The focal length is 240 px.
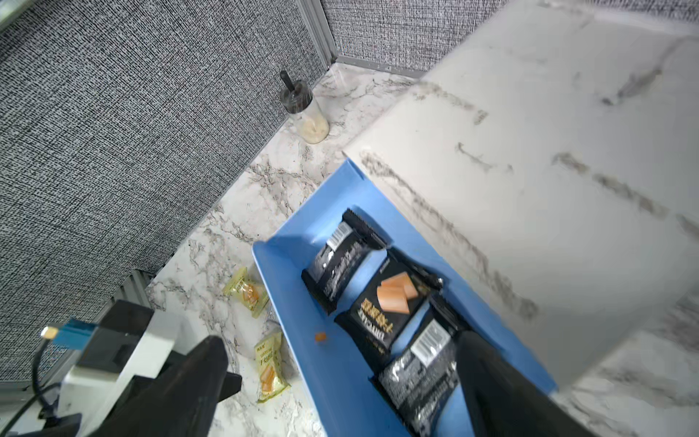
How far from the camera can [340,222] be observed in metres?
0.24

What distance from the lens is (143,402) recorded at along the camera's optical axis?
6.5 cm

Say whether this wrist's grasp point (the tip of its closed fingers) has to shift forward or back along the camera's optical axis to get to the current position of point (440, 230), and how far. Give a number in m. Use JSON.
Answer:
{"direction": "forward", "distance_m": 0.052}

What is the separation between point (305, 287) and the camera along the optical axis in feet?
0.78

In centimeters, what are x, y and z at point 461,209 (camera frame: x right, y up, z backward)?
(7.3, 0.1, -14.7)

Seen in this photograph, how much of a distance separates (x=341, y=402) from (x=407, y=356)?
5.4 centimetres

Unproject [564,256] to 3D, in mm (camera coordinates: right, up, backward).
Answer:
(110, -20, -120)

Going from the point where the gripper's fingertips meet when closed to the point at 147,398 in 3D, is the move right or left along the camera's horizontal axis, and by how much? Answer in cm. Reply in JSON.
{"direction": "left", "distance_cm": 5.3}

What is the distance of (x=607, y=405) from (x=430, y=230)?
0.28 m

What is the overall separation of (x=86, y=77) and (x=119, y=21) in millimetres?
103

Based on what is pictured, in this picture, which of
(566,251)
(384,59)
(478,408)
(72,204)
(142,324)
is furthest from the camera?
(384,59)

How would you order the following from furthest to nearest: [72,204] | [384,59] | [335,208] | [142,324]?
1. [384,59]
2. [72,204]
3. [335,208]
4. [142,324]

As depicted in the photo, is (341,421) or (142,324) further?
(142,324)

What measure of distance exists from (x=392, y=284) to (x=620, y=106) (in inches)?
6.70

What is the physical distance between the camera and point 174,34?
46.1 cm

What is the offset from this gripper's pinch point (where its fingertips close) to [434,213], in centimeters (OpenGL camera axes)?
(5.9, 5.0, -5.8)

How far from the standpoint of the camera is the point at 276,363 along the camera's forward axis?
1.193 ft

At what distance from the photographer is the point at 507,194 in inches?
5.54

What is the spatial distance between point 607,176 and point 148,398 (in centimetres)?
20.8

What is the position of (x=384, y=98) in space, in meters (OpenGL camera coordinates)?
(0.101, 0.236, -0.548)

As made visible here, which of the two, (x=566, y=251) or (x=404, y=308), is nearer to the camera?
(x=566, y=251)

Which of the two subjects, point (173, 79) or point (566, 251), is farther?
point (173, 79)

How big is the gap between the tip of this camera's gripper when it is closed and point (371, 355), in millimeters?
118

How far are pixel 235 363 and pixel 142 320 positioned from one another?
28.5 cm

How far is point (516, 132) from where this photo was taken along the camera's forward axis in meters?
0.15

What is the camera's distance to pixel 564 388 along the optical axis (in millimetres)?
104

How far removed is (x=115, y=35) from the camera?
408 mm
